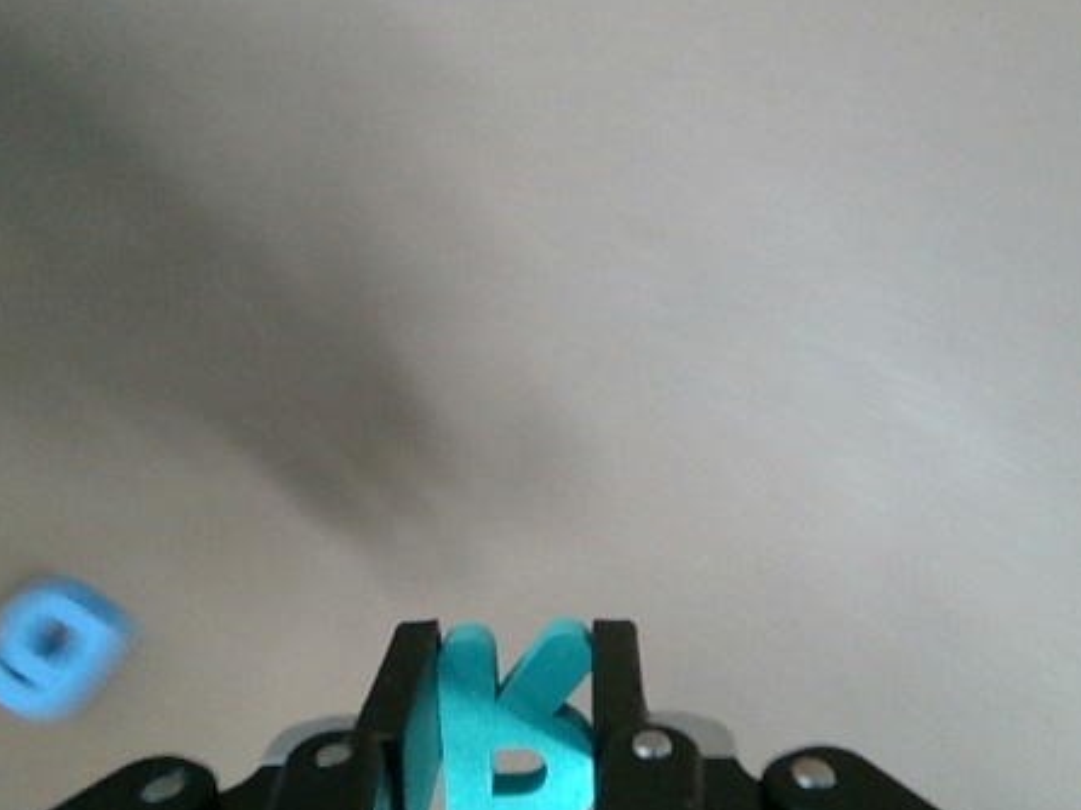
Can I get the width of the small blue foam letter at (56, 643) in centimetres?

roughly 3.0 centimeters

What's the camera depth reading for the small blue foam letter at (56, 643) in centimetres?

roughly 23.0 centimeters

